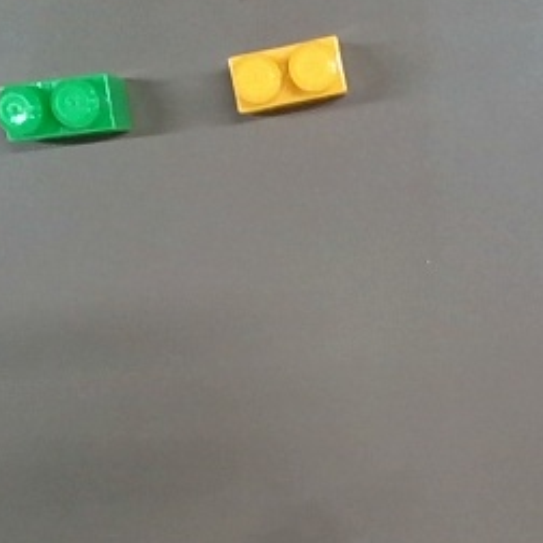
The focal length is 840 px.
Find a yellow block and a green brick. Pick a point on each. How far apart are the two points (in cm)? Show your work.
Yellow block: at (296, 74), depth ~ 45.7 cm
Green brick: at (65, 106), depth ~ 46.1 cm
Difference in the image plane ~ 12.9 cm
Depth difference = 46.1 - 45.7 = 0.4 cm
Total distance = sqrt(difference in the image plane**2 + depth difference**2) = sqrt(12.9**2 + 0.4**2) = 12.9 cm
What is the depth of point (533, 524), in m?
0.557
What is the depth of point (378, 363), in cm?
53.7
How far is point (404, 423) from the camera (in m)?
0.544
